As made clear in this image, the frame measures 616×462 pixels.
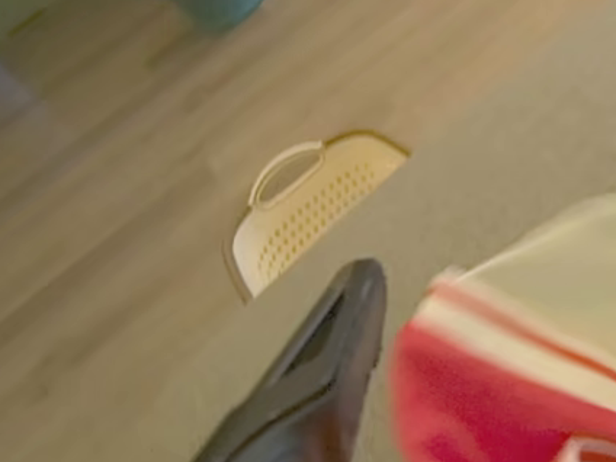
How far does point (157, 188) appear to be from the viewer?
4.842 feet

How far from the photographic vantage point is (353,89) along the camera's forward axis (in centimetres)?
127.4

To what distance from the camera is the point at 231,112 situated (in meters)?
1.504

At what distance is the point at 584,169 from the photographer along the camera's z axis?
31.5 centimetres

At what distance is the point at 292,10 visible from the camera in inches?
65.71

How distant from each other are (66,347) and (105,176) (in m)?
0.471

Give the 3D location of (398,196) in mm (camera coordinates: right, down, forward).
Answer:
(50, -19, 406)

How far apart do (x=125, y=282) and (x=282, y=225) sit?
43.4 cm

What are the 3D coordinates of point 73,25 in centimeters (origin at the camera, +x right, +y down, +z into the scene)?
(-78.2, -71.3, 270.9)

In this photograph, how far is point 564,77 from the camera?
0.381 meters

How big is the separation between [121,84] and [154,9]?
1.342 feet

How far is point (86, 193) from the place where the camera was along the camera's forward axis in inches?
64.94

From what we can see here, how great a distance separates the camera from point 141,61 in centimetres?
201.6

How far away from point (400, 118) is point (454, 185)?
77.5cm

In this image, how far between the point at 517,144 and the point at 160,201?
3.713 feet

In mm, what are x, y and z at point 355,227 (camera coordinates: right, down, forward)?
(27, -2, 418)

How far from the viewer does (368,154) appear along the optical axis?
97.1 centimetres

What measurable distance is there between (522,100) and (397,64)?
2.869 feet
